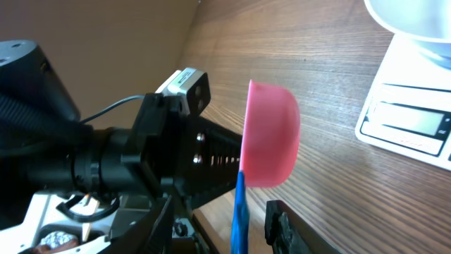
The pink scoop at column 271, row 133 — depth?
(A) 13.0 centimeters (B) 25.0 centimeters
A
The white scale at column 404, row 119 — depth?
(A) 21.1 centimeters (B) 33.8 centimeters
A
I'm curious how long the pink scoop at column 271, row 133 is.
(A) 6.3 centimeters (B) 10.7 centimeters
A
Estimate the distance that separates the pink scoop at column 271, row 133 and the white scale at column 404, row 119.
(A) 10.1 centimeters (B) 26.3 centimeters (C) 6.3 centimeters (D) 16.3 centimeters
D
